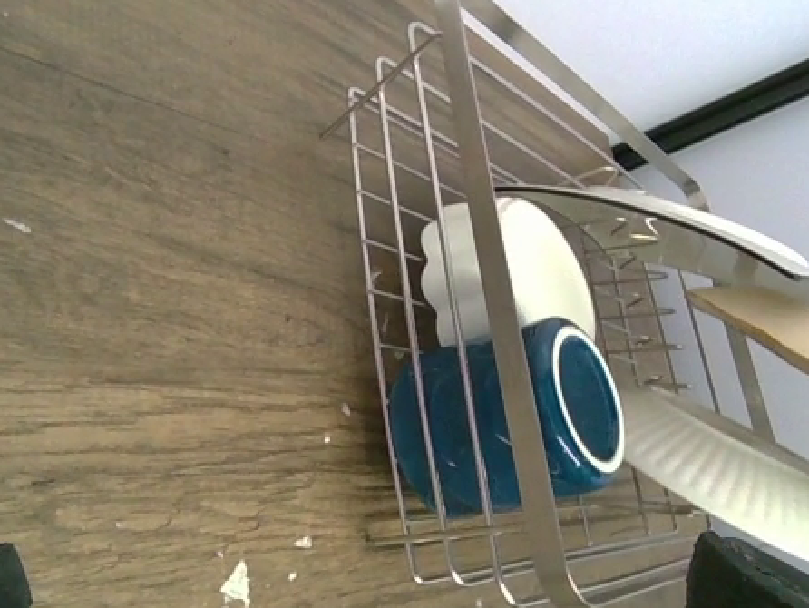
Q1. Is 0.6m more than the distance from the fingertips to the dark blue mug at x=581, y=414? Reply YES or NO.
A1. YES.

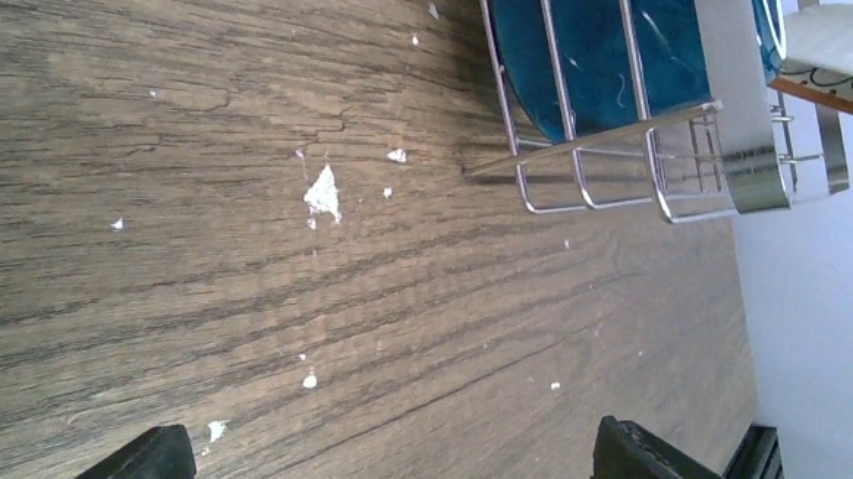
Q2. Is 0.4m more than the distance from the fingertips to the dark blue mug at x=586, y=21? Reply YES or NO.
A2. YES.

